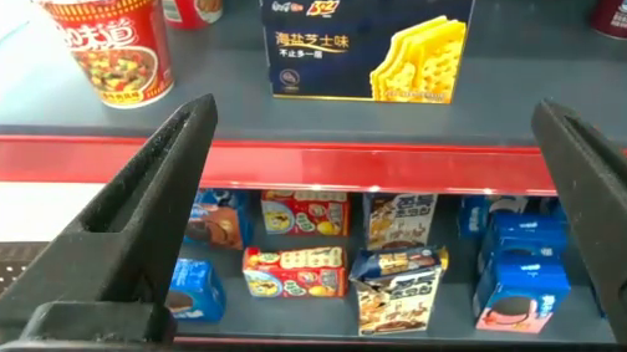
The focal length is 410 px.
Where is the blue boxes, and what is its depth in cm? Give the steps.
Location: (367, 35)
Opposite edges: (264, 32), (466, 40)
Size in the image = sqrt((466 - 264)^2 + (40 - 32)^2) = 202 px
Physical size: about 15.3 cm
Depth = focal length * physical size / size in the image = 410 * 15.3 / 202 = 31.1 cm
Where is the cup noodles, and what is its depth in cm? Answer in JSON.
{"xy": [106, 30], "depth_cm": 28.9}
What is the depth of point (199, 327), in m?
0.59
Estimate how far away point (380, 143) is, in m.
0.31
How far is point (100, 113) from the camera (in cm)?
33.4
